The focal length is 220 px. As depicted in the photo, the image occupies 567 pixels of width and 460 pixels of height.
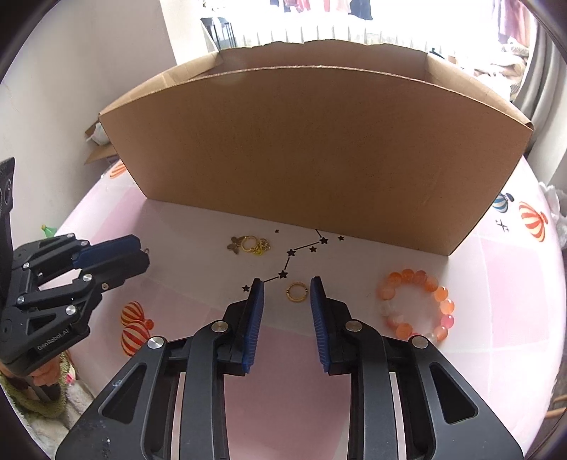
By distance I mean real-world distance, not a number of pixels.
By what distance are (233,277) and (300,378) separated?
8.1 cm

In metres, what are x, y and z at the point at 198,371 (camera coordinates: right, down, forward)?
(-0.029, 0.044, 0.054)

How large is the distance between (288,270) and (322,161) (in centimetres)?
7.5

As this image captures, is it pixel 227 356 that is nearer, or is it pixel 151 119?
pixel 227 356

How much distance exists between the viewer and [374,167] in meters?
0.100

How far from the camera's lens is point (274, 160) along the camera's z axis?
11.7cm

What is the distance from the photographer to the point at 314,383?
0.332ft

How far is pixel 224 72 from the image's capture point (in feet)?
0.819

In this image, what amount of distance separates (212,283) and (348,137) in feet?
0.414

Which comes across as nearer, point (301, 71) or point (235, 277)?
point (301, 71)

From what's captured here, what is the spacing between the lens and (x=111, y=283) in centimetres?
11.2

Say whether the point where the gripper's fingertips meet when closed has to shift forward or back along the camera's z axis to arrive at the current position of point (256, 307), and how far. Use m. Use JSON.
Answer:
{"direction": "back", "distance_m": 0.030}

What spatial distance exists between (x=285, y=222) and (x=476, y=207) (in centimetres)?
13.4

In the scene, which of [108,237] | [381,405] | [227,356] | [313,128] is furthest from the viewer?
[108,237]

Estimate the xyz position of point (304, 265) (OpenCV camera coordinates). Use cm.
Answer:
(0.9, 2.2, 14.7)

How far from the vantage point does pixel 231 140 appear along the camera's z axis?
11.2cm

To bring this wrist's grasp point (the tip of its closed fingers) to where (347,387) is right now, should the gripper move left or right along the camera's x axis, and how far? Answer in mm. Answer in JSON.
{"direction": "right", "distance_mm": 31}

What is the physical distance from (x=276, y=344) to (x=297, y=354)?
0.046 feet

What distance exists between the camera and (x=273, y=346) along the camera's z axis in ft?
0.383

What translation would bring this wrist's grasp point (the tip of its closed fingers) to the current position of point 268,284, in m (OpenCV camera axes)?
(-0.016, -0.002, 0.011)

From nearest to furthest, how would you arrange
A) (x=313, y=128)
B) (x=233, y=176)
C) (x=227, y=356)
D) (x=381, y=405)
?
(x=381, y=405) < (x=227, y=356) < (x=313, y=128) < (x=233, y=176)

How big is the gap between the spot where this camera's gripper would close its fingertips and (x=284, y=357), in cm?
4.1

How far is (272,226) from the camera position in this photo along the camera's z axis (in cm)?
16.8

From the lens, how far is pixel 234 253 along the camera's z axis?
157 mm

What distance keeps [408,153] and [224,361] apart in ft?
0.377

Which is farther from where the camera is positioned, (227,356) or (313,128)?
(313,128)

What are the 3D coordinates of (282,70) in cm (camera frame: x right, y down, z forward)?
(-0.3, -6.6, 7.0)
